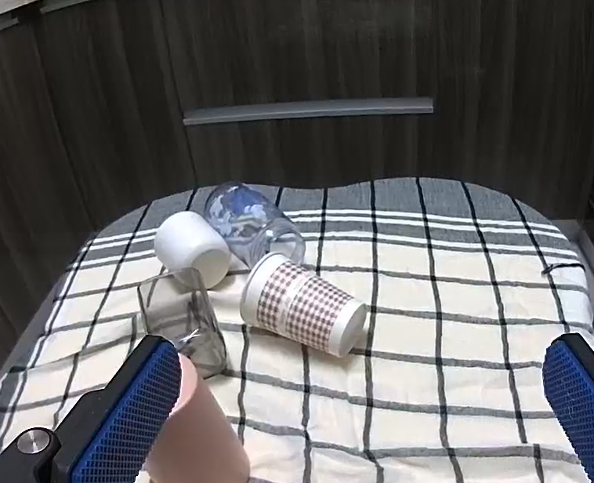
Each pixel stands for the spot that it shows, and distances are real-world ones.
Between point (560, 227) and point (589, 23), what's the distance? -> approximately 545 mm
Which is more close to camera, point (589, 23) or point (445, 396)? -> point (445, 396)
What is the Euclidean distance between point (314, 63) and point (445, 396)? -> approximately 832 mm
